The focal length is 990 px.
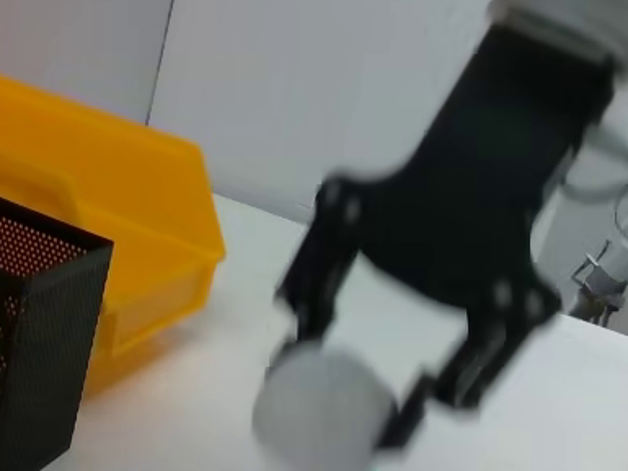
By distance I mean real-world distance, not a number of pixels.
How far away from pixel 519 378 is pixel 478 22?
1.119 feet

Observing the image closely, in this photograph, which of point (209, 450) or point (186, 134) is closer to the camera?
point (209, 450)

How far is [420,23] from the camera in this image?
2.976 ft

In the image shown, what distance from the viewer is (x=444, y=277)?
372mm

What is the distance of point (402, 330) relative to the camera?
0.749m

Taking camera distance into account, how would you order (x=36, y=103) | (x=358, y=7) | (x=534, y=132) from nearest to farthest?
(x=534, y=132) < (x=36, y=103) < (x=358, y=7)

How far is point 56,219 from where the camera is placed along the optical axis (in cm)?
49.4

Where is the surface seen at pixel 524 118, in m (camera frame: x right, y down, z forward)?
(0.078, -0.044, 0.376)

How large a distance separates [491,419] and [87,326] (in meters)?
0.301

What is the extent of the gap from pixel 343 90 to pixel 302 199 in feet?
0.374

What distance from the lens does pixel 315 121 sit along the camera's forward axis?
95.0 cm

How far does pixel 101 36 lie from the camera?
0.846m

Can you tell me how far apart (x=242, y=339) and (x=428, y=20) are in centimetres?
39.2

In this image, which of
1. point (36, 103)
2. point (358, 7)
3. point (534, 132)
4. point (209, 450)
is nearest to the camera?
point (534, 132)

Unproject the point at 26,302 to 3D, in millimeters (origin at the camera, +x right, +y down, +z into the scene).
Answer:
(-113, 26, 386)

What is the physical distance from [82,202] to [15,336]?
0.839 ft

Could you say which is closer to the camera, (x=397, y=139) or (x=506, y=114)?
(x=506, y=114)

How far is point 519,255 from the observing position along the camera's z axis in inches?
14.58

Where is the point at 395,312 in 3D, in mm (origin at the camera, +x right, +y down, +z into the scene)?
(64, 60, 784)

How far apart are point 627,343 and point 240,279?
1.114ft

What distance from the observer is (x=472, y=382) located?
38.4 centimetres

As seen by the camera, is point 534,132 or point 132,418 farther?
point 132,418

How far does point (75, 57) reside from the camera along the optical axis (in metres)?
0.816
